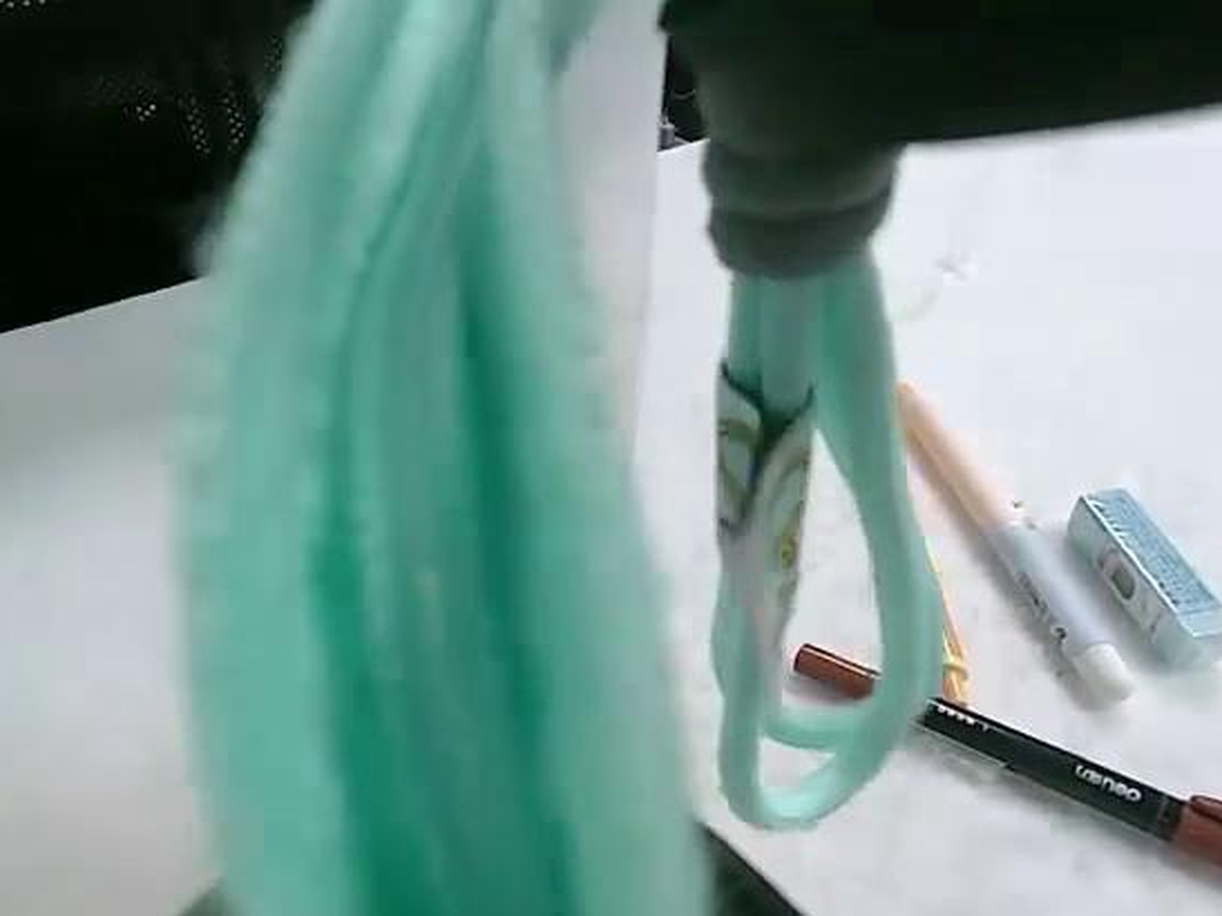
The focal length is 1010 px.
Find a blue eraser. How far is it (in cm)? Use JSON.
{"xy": [1153, 577], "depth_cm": 29.3}
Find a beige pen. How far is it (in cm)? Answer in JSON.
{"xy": [997, 539], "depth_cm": 31.9}
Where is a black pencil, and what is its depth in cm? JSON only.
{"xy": [1042, 758], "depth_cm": 25.8}
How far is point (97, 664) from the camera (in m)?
0.304
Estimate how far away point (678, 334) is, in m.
0.411
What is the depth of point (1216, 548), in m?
0.313
